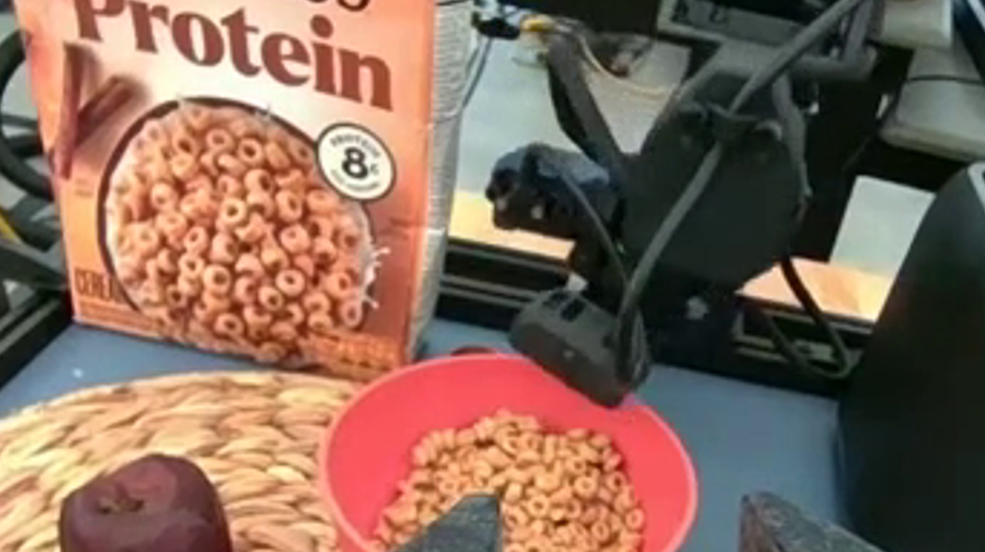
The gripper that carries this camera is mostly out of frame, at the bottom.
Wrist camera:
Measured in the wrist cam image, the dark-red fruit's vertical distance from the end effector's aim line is 11.0 centimeters down.
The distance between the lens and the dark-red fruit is 32.4 centimeters.
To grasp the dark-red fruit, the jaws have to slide left.
